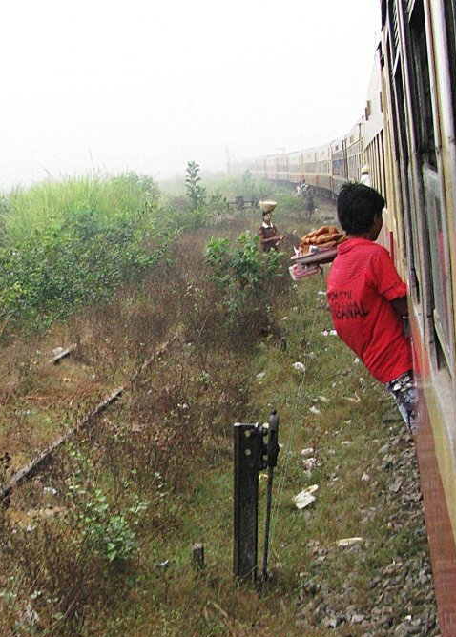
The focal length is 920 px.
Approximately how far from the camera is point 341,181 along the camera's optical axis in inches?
825

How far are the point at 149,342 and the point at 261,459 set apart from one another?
5.15 meters

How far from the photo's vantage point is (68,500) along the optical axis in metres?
5.45

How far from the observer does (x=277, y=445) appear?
4926 mm

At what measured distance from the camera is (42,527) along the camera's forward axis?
17.3 ft

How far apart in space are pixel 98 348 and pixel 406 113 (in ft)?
23.3

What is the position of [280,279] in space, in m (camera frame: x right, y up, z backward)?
(0.72, 0.52, -12.47)

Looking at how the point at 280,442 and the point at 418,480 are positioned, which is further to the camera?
the point at 280,442

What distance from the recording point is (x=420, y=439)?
3440mm

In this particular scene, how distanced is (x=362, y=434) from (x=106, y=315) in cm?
503

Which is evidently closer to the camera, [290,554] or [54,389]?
[290,554]

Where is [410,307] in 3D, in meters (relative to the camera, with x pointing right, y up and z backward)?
(0.76, 0.05, -3.84)

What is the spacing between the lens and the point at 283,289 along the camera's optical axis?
12272mm

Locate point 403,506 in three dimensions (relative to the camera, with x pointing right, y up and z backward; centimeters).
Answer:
(103, -111, -544)

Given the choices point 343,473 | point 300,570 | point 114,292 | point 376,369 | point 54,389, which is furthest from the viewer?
point 114,292

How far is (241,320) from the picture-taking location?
10.2 m

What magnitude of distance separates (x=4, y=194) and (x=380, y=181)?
13104mm

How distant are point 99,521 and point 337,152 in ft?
57.8

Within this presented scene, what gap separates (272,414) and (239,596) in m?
0.95

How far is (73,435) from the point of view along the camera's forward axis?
6.80 m

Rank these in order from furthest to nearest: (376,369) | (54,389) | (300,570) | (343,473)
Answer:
(54,389)
(343,473)
(300,570)
(376,369)

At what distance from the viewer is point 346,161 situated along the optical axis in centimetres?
1820

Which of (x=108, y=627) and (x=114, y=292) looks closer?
(x=108, y=627)
